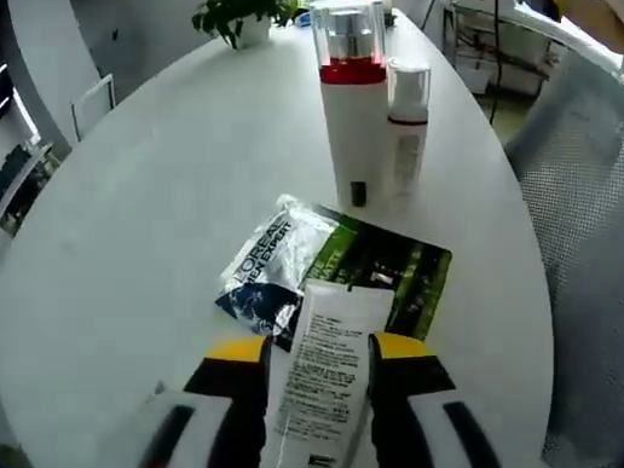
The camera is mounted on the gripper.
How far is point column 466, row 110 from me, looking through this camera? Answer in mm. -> Its depth is about 290 mm.
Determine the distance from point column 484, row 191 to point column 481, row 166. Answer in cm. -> It comes to 4.0 cm.
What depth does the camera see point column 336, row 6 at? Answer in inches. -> Somewhere near 3.6 in.
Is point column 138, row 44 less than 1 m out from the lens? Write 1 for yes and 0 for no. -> 0
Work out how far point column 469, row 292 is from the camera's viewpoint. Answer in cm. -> Its depth is about 16.0 cm.
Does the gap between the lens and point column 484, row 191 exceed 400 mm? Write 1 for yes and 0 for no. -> 0
